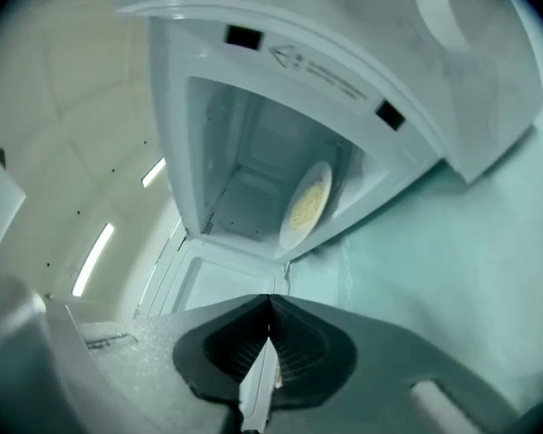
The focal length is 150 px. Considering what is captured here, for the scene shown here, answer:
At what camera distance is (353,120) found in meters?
0.08

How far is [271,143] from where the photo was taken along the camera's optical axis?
1.215 ft

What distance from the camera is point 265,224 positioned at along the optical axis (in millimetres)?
365

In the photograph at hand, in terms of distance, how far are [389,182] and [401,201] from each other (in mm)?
47

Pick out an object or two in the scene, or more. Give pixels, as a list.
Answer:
- plate (307, 204)

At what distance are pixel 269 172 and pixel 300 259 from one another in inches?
10.59

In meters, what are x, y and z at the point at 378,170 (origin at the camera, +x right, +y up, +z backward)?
(0.105, 0.046, -0.125)

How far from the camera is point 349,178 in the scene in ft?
0.57

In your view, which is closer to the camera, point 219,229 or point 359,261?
point 359,261

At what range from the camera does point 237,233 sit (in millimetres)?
319

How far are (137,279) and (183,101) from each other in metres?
3.73

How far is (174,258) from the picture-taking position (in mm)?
247

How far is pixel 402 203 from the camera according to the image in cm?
13.5

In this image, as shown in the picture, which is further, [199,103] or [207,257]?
[207,257]

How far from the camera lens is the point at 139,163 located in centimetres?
253.4

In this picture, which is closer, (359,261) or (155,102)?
(155,102)

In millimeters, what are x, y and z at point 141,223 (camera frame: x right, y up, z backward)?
(-3066, -149, -2828)

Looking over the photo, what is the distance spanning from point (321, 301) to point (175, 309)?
0.24 m
